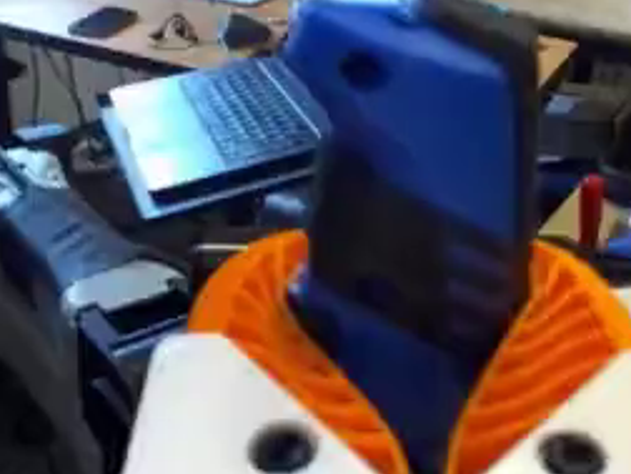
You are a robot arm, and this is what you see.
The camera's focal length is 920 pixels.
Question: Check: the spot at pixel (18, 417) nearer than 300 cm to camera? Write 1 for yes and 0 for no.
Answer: 1

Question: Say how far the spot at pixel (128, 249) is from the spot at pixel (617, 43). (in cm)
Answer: About 175 cm.

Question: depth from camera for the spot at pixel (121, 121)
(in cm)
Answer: 116 cm.

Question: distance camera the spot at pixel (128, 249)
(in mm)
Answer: Somewhere near 486 mm.

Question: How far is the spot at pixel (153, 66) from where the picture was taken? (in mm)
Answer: About 1634 mm from the camera.

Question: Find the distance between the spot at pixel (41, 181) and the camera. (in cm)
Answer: 53 cm from the camera.

